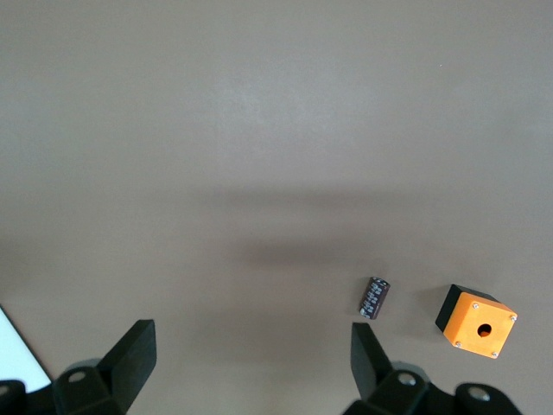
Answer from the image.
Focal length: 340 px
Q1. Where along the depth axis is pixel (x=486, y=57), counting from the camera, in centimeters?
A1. 47.8 cm

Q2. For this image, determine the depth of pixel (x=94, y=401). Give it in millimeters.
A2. 96 mm

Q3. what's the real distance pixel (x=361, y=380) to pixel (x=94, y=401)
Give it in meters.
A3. 0.092 m

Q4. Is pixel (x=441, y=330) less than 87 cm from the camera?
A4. yes

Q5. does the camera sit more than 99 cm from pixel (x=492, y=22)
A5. no

